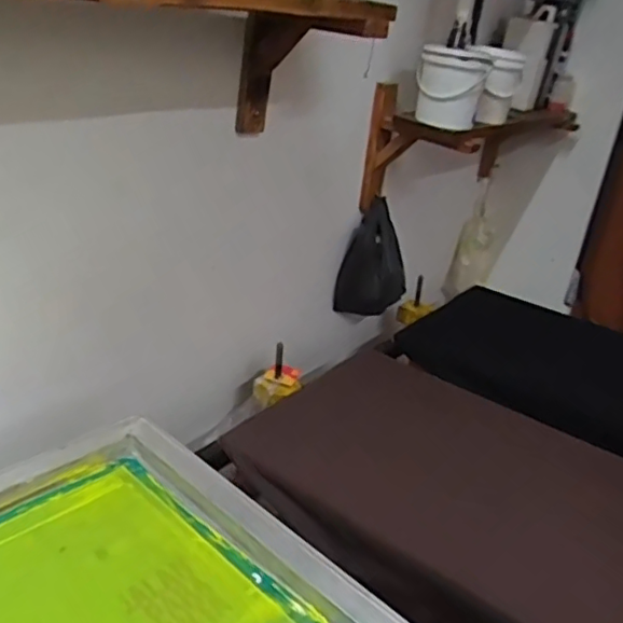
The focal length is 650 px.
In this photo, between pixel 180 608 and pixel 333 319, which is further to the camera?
pixel 333 319

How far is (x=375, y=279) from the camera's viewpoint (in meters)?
1.36

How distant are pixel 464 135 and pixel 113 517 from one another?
0.85 m

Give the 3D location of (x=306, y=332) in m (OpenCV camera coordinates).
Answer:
(-0.010, 0.045, 1.406)

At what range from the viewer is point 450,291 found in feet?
5.90

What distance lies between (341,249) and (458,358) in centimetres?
50.9

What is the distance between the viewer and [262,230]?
1234 millimetres

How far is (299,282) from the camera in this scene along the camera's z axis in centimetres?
133.8

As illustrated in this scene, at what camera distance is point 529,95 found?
138.0cm

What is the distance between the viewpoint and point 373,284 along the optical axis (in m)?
1.37

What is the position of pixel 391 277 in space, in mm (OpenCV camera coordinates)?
(167, -71, 1355)

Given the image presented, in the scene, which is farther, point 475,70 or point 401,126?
point 401,126

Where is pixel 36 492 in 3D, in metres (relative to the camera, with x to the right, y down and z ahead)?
(-0.306, 0.201, 0.725)

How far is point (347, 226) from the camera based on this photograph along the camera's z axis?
1.33 m

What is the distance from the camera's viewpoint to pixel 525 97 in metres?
1.40

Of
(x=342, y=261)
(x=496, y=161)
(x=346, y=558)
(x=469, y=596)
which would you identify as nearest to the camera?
(x=469, y=596)

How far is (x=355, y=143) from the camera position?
1190 mm

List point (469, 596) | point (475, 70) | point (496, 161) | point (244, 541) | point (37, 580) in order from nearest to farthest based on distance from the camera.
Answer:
point (37, 580) → point (244, 541) → point (469, 596) → point (475, 70) → point (496, 161)

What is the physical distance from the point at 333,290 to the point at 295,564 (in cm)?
81.3

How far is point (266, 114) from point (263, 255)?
0.989ft

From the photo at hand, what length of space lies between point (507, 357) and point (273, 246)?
2.220 ft

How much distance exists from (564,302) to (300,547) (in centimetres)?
129.8
